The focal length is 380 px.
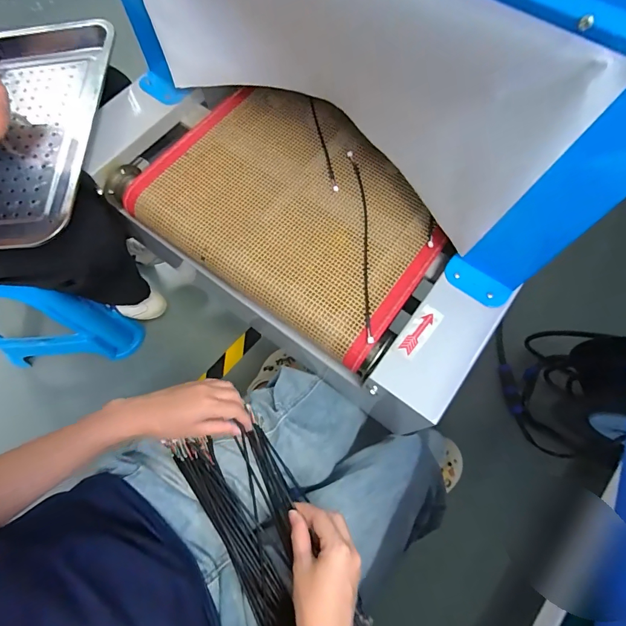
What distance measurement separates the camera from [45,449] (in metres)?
0.38

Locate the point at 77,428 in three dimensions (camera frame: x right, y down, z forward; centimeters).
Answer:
(-23.9, 11.7, 38.9)

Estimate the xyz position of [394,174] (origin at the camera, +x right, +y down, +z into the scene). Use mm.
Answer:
(113, -192, 531)

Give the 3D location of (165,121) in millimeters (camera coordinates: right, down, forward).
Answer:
(-222, -287, 575)

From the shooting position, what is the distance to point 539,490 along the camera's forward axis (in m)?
0.93

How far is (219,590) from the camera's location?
0.41m

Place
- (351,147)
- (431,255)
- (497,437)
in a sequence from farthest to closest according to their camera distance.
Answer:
1. (497,437)
2. (351,147)
3. (431,255)

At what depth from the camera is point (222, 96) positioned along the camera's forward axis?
0.60 m

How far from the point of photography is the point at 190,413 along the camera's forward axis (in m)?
0.41

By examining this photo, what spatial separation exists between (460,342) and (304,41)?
38.2 cm

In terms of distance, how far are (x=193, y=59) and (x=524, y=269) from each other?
50.8cm

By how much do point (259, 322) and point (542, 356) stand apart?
0.78m

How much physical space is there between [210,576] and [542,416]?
888 millimetres

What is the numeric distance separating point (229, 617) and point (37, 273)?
0.51 m

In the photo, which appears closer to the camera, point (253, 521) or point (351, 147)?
point (253, 521)

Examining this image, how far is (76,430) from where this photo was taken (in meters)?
0.39

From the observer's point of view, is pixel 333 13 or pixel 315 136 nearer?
pixel 333 13

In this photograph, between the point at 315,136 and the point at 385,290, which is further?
the point at 315,136

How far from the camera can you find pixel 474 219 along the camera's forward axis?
1.347ft

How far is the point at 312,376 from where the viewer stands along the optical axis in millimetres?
591

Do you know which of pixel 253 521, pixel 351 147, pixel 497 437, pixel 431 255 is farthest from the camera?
pixel 497 437

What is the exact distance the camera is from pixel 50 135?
54.6 centimetres

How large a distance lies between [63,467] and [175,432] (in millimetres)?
107
